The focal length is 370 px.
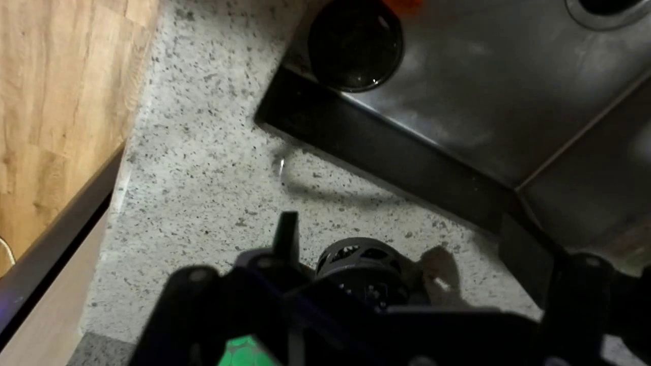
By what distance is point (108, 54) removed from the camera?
125.0cm

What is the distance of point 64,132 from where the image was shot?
4.785 ft

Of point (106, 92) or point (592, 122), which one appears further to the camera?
point (106, 92)

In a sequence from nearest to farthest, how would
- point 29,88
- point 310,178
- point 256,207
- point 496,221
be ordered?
point 310,178 → point 256,207 → point 496,221 → point 29,88

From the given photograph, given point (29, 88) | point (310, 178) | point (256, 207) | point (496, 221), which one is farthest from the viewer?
point (29, 88)

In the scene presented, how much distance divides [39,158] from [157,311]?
72.58 inches

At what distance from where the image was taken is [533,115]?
19.13 inches

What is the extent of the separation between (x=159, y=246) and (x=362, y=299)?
0.24 meters

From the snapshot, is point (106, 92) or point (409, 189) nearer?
point (409, 189)

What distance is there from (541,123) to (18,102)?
65.86 inches

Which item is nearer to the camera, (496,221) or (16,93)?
(496,221)

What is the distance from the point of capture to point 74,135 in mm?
1469

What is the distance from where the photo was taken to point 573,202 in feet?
1.52

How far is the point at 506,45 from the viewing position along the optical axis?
17.13 inches

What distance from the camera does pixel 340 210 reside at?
0.39m

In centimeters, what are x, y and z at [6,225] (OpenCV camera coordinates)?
(-152.3, 20.2, 179.8)

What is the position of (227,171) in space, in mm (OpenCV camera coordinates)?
(-94, -11, 359)

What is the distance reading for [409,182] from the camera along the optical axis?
0.41m

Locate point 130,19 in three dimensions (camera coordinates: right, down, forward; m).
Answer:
(-0.610, -0.514, 1.176)

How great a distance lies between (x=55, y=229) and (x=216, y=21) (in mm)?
635

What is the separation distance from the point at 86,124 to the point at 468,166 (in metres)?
1.45

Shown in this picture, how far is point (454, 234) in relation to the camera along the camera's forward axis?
40.2 cm

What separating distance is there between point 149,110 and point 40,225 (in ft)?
6.36
